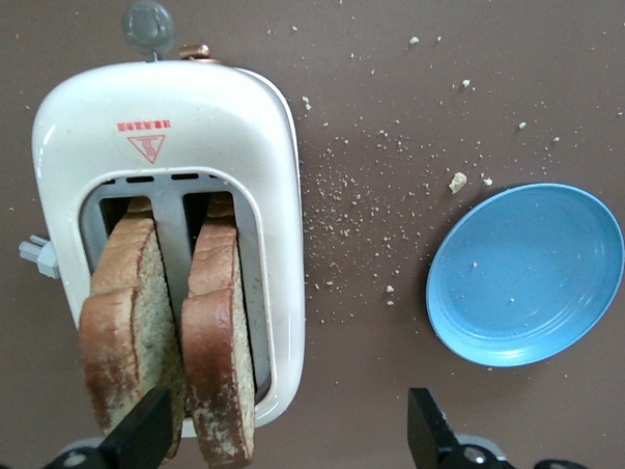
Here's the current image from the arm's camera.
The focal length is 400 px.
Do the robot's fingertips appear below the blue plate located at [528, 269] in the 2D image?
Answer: Yes.
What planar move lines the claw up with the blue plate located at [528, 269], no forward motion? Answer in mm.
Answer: For a straight-on approach to the blue plate located at [528, 269], shift the end effector 224 mm to the right and 17 mm up.
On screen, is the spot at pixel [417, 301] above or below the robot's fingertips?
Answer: The spot at pixel [417, 301] appears above the robot's fingertips in the shot.
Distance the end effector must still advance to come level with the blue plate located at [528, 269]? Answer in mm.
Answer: In the gripper's forward direction, the gap from the tips to the blue plate located at [528, 269] measures 243 mm.
